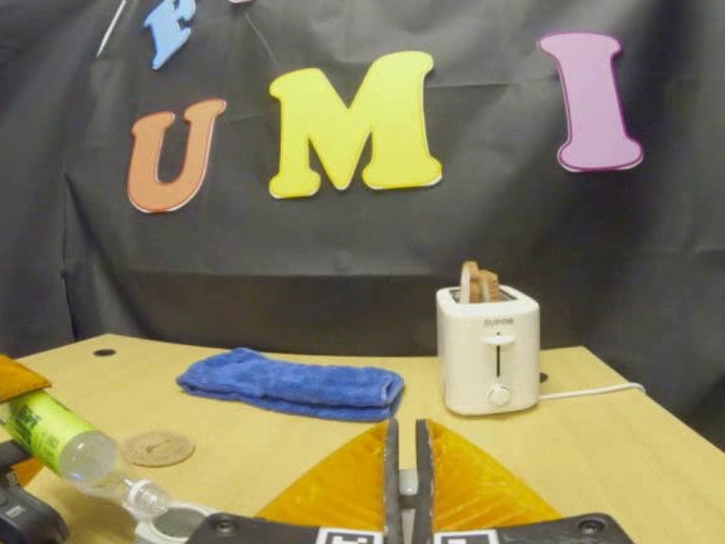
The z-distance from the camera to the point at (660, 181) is 549 mm.
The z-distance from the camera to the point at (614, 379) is 513 mm.
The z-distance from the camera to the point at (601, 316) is 645 mm.
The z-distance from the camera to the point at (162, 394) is 586 mm.
